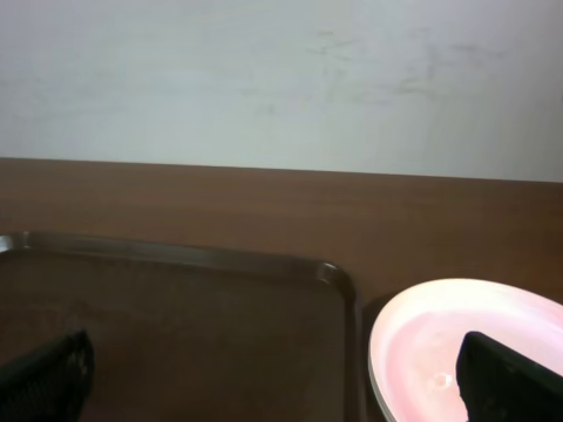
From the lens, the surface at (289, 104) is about 58.4 cm away.
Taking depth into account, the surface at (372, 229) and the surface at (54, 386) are 42.7 cm apart.
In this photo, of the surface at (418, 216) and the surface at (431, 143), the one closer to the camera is the surface at (418, 216).
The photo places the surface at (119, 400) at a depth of 26.3 cm.
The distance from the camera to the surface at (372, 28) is 52.5 cm.
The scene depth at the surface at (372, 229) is 47.4 cm.
